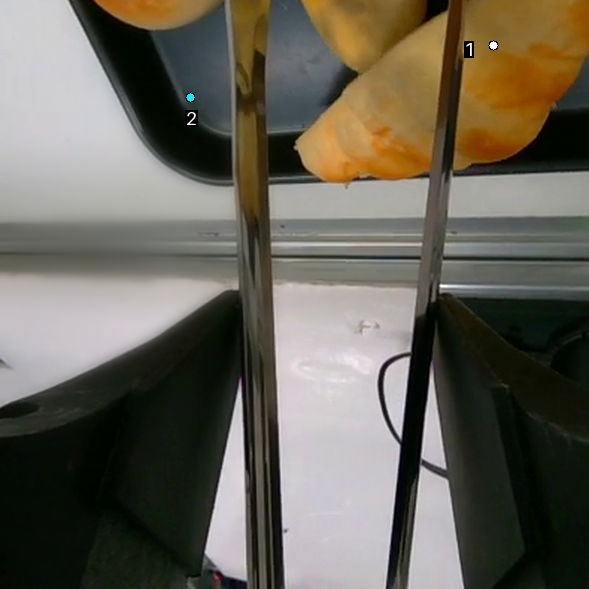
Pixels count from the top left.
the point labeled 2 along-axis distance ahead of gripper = 15.6 cm
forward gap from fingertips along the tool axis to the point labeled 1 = 7.0 cm
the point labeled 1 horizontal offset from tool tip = right: 4.5 cm
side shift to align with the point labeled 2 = left: 8.0 cm
